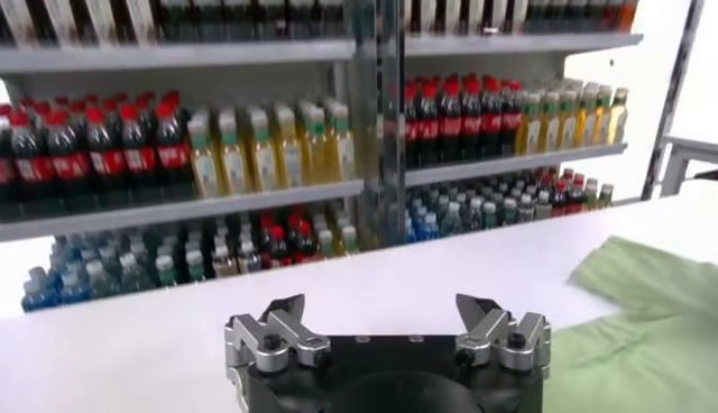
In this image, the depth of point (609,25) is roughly 1.190 m.
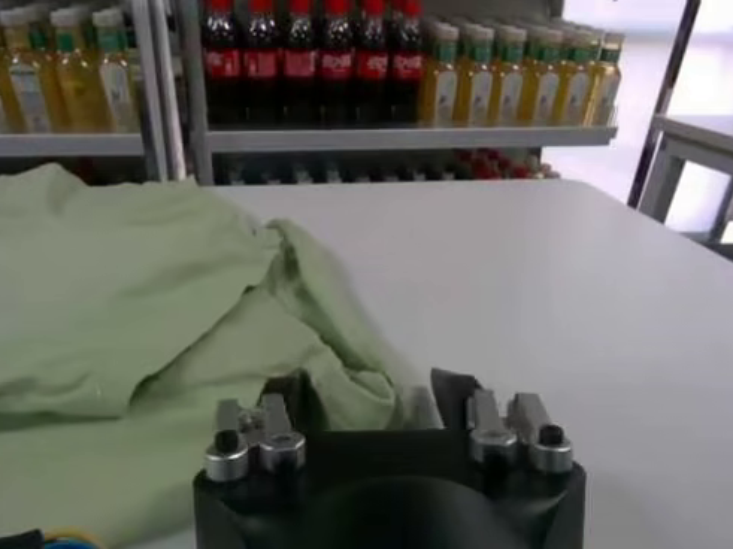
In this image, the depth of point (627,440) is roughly 0.217 m.
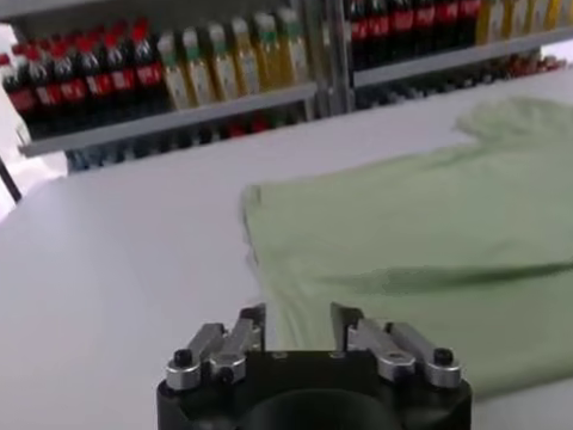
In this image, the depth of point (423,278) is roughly 0.339 m.
